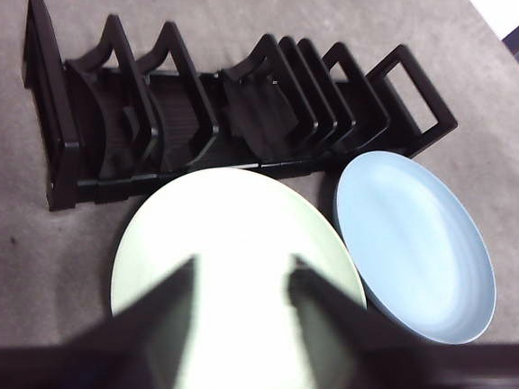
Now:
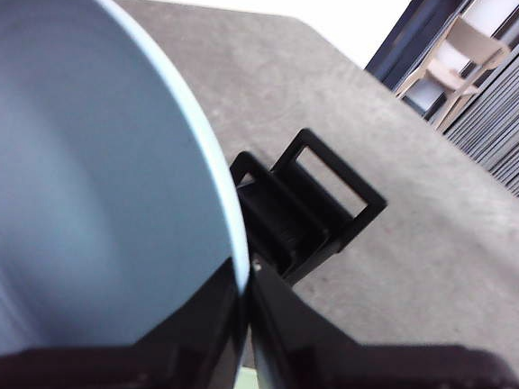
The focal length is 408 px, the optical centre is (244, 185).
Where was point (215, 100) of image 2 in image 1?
[330, 12]
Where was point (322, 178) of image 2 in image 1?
[407, 105]
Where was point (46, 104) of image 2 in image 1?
out of view
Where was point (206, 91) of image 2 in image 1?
[324, 3]
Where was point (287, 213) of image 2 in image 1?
[361, 101]
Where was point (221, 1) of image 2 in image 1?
out of view
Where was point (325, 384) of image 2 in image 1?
on the gripper
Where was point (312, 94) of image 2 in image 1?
[426, 35]
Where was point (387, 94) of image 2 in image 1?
[510, 58]
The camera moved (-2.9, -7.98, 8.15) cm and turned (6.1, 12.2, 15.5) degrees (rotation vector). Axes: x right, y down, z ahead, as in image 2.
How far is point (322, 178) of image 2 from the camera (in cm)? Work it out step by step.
In image 1: (407, 105)
Lens distortion: small
With the camera's turn undone = (407, 105) rotated by (-6.1, -12.2, -15.5) degrees = (293, 126)
Shift in y = 126 − 178 = -52 px
Pixels from centre = 126 − 185 = -59 px
Depth = (focal length × move down − pixels from centre × move ahead) ÷ shift = (408 × (-7.98) − (-59) × 8.15) ÷ (-52) = (-3255.84 − (-480.85)) ÷ (-52) = -2774.99 ÷ (-52) = 53.4 cm
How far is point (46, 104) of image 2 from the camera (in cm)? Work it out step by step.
In image 1: out of view, so can't triangulate
Depth by eye ≈ 15.3 cm
